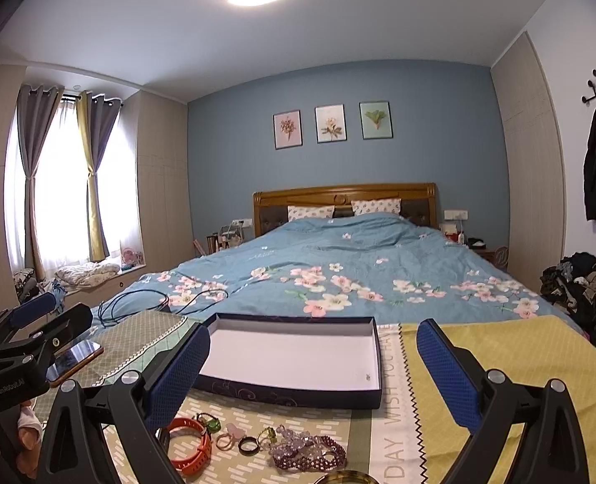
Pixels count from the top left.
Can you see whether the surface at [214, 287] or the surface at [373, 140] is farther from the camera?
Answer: The surface at [373, 140].
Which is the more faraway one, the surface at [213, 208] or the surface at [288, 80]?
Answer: The surface at [213, 208].
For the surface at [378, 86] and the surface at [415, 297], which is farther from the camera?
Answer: The surface at [378, 86].
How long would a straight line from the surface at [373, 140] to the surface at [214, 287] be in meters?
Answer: 1.98m.
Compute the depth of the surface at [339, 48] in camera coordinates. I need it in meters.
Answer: 1.89m.
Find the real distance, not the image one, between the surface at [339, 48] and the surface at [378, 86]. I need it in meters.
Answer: 0.55m.
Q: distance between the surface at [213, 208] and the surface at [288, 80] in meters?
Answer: 1.68m.
